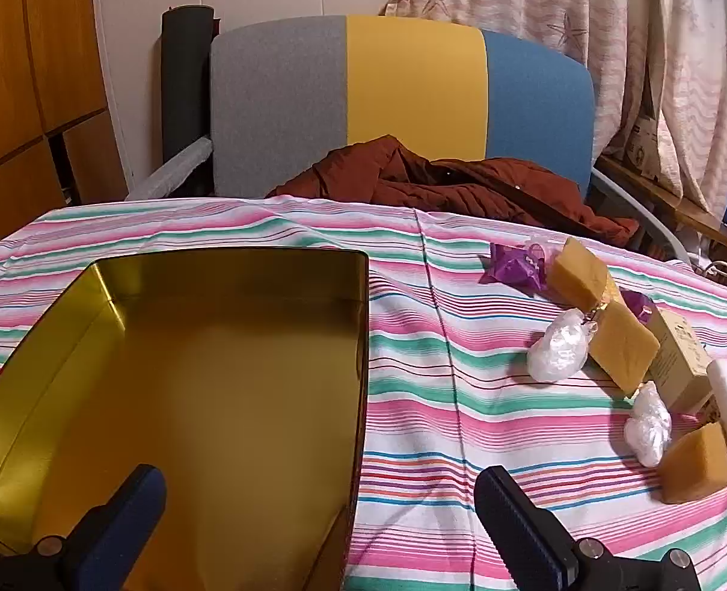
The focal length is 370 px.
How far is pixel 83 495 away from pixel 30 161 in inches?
40.59

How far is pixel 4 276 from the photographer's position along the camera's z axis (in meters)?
0.38

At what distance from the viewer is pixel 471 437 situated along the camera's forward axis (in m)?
0.22

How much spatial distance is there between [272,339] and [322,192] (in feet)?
1.20

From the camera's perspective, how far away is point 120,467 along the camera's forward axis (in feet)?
0.60

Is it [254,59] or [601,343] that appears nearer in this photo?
[601,343]

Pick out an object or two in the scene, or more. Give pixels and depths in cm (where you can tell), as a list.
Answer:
- gold tin (358, 395)
- striped cloth (442, 479): 19.1 cm

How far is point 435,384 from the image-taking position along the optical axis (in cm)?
24.8

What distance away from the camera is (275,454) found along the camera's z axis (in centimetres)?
20.3

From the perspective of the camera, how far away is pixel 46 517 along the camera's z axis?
142 mm

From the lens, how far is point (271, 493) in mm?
183

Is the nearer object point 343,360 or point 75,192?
point 343,360

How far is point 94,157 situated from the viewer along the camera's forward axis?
38.19 inches

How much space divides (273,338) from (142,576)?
197mm

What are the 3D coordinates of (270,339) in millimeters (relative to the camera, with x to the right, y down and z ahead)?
(-73, 33, 281)

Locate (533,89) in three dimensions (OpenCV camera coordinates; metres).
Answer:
(0.492, -0.600, 0.858)

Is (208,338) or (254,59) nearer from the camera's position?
(208,338)

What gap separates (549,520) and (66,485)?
273mm
